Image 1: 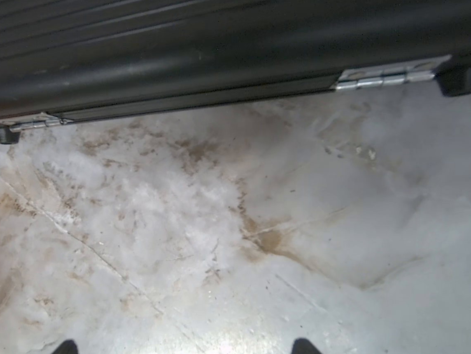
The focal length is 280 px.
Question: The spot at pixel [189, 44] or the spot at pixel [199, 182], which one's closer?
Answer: The spot at pixel [189, 44]

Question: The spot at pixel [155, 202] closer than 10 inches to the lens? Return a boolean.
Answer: True

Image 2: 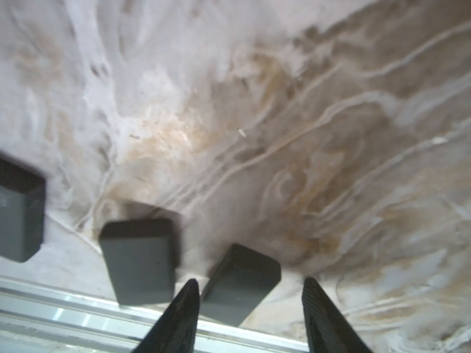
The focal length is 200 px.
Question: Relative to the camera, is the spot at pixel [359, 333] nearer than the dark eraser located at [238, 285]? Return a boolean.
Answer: False

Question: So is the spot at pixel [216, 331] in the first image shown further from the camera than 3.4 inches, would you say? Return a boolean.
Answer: True

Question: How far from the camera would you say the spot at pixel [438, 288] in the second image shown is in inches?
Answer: 3.5 inches

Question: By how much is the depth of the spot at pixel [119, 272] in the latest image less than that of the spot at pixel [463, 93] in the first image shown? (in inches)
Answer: 1.3 inches

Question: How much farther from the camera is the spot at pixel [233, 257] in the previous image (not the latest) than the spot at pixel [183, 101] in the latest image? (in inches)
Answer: 3.7 inches

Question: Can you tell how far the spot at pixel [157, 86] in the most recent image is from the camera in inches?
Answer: 2.5 inches

